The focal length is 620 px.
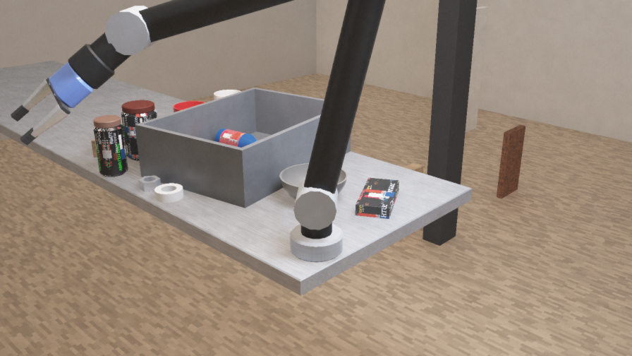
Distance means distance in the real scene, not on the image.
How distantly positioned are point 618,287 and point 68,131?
2.09 m

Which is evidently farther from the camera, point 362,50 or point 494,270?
point 494,270

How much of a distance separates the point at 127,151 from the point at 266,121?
0.37m

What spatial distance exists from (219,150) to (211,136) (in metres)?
0.33

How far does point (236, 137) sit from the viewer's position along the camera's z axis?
1.47 metres

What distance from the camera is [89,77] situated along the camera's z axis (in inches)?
38.53

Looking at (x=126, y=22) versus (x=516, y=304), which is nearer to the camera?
(x=126, y=22)

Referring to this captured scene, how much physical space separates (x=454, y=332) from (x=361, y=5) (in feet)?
5.16

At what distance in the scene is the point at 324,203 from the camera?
0.98 m

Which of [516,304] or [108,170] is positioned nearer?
[108,170]

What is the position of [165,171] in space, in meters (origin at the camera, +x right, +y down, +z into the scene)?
(-0.321, -0.013, 1.313)

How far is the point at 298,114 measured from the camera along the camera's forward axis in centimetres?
155.8

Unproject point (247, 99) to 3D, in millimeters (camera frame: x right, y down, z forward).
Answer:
(-177, -204, 1599)

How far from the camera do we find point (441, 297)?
2369 mm

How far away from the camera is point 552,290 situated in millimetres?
2413

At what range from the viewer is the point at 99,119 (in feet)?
4.38

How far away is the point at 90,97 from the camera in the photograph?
200.7 centimetres
